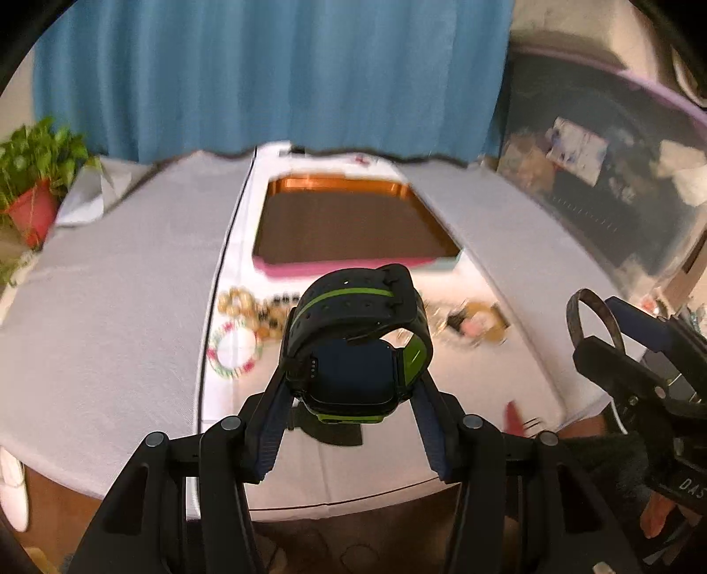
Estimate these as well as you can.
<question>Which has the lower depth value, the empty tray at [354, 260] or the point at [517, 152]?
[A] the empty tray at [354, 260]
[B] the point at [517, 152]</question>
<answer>[A] the empty tray at [354, 260]</answer>
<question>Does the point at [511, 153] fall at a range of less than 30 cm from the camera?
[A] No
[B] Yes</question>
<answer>[A] No</answer>
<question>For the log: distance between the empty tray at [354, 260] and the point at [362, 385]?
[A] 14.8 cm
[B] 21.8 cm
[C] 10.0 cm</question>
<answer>[B] 21.8 cm</answer>
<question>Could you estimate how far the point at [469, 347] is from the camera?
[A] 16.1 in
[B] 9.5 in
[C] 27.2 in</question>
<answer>[B] 9.5 in</answer>
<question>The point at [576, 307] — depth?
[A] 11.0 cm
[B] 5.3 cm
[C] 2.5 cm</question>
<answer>[A] 11.0 cm</answer>
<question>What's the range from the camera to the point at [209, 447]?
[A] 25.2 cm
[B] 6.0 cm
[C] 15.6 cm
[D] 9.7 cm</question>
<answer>[B] 6.0 cm</answer>
